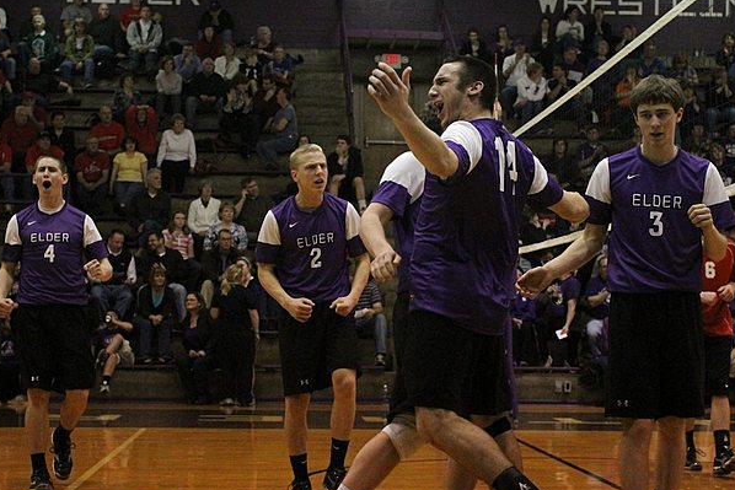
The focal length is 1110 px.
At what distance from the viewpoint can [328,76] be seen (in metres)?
23.3

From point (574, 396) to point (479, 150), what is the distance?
36.2ft

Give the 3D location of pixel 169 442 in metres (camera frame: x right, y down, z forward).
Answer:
(-1.76, 1.75, 9.89)

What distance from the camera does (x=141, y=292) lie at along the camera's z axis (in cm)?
1501

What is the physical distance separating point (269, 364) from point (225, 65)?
792cm

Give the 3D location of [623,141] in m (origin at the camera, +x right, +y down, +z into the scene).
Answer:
(3.73, -1.50, 16.16)

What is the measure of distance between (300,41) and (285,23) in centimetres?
50

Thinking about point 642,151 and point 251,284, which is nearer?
point 642,151

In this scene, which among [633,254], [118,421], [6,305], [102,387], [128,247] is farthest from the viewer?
[128,247]

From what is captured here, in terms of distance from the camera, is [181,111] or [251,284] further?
[181,111]

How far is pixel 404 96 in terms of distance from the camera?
12.5 feet

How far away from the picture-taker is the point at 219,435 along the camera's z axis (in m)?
10.5

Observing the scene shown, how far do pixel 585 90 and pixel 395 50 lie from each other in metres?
6.18

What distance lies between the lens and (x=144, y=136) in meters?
19.3

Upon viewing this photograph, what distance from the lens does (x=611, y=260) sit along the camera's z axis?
5.17 m

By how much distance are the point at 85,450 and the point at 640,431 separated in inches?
225

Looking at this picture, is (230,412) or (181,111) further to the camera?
(181,111)

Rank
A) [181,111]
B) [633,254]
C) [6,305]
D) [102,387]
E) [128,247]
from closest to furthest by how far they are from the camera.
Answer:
1. [633,254]
2. [6,305]
3. [102,387]
4. [128,247]
5. [181,111]

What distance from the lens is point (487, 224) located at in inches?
170

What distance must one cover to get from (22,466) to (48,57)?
14.6m

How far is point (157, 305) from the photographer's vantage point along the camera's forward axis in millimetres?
14963

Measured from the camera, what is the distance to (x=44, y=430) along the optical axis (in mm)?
7379

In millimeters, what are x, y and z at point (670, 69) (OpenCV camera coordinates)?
(5398, -3132, 19794)
